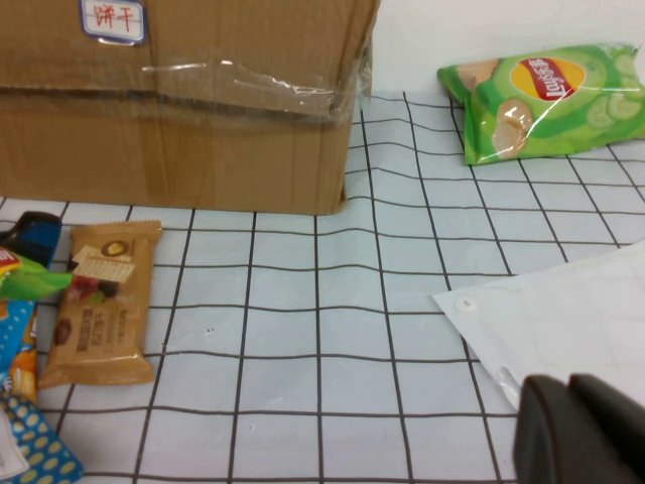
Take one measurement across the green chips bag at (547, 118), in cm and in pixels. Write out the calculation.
Real size: about 9.5 cm
Endpoints: (537, 54), (553, 155)
Size in the image = sqrt((553 - 537)^2 + (155 - 54)^2) = 102 px
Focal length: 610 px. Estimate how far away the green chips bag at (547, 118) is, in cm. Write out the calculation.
Depth = focal length * real size / size in the image = 610 * 9.5 / 102 = 56.8 cm
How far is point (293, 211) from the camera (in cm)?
48.0
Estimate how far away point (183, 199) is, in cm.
47.0
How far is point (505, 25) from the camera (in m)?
0.582
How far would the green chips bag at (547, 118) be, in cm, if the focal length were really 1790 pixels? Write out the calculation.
Depth = focal length * real size / size in the image = 1790 * 9.5 / 102 = 166.7 cm
